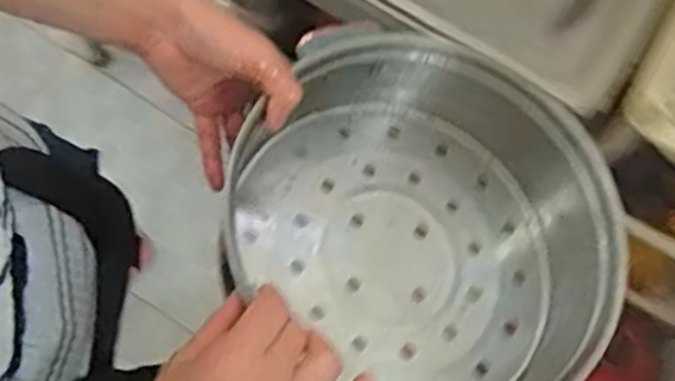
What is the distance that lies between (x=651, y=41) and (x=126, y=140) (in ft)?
2.799

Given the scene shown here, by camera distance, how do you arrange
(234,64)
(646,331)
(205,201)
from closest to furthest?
(234,64), (646,331), (205,201)

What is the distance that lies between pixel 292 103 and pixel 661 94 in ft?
2.149

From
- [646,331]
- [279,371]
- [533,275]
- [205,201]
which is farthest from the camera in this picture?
[205,201]

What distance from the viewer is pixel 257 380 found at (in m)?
0.407

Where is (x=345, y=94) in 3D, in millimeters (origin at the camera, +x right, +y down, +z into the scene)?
(5, -71, 612)

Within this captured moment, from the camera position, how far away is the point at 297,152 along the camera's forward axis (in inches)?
24.03

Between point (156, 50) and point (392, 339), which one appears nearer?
point (156, 50)

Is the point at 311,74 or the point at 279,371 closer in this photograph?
the point at 279,371

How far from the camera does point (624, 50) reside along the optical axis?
1.024m

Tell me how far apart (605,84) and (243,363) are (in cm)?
77.4

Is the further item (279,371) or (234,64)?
(234,64)

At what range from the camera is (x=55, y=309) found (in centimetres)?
48.4

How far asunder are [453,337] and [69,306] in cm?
26.7

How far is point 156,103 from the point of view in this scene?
4.699 ft

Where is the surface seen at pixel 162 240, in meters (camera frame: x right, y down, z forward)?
(-0.297, 0.085, 1.377)

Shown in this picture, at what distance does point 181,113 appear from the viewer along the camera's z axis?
1.428 m

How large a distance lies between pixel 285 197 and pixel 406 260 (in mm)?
99

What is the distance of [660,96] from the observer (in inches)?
40.31

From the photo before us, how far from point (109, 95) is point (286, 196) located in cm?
93.2

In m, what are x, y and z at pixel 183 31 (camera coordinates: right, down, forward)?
(-0.093, -0.096, 0.491)

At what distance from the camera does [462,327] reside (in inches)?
23.38

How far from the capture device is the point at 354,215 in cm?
60.4
